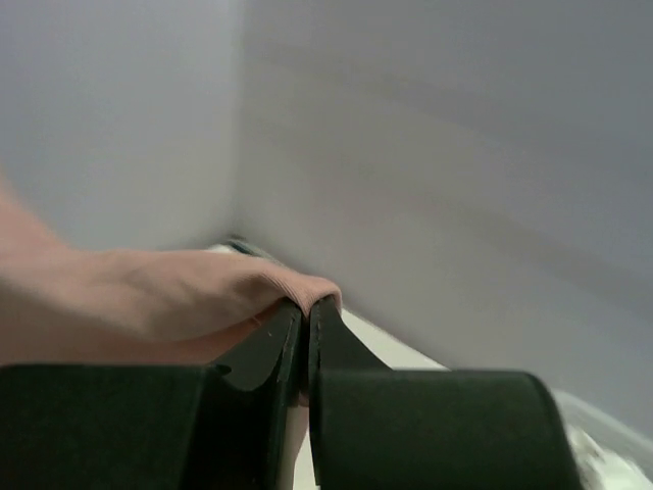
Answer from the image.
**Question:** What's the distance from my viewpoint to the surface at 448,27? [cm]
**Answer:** ~64 centimetres

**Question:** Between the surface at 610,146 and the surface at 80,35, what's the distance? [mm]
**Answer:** ~909 millimetres

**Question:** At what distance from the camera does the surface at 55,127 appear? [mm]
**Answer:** ~752 millimetres

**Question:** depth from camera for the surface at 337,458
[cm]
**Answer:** ~3 centimetres

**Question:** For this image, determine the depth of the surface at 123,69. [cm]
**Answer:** ~81 centimetres

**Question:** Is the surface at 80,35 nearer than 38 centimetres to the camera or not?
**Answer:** No

